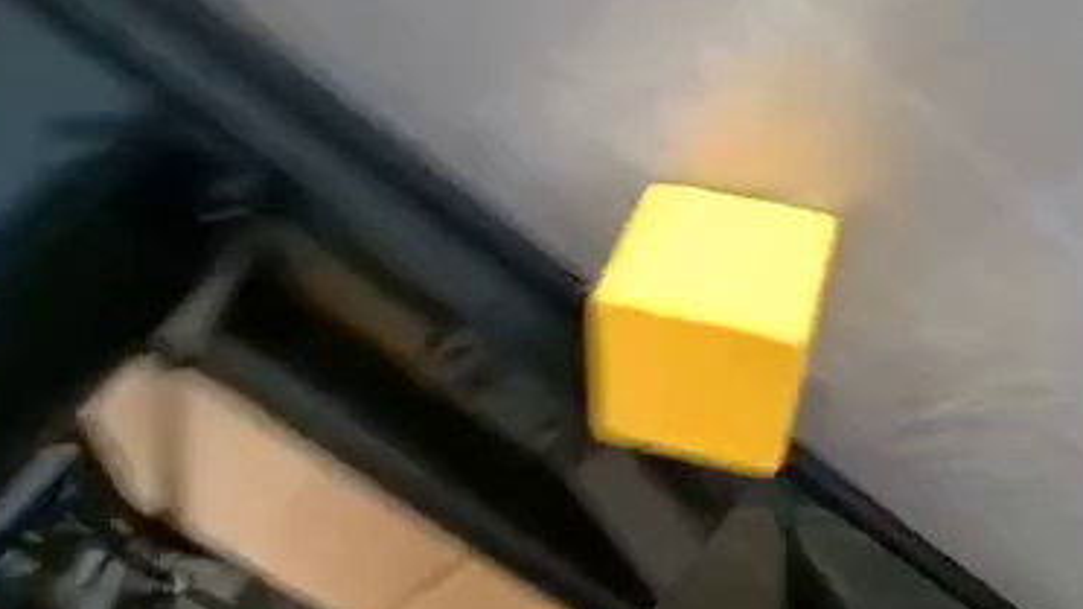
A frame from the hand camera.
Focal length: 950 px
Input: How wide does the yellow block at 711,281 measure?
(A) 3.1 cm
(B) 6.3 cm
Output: A
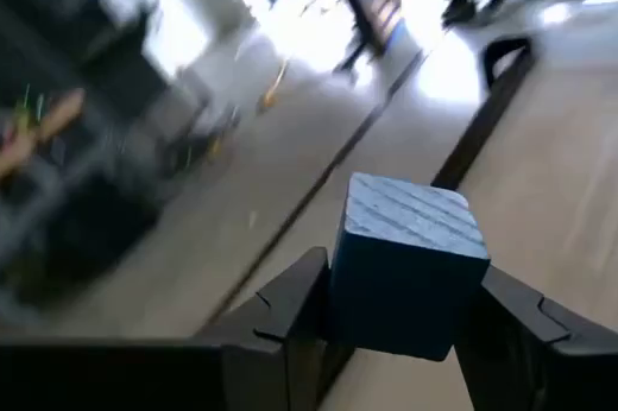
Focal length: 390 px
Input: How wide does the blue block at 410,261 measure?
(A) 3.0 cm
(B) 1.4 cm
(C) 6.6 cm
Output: A
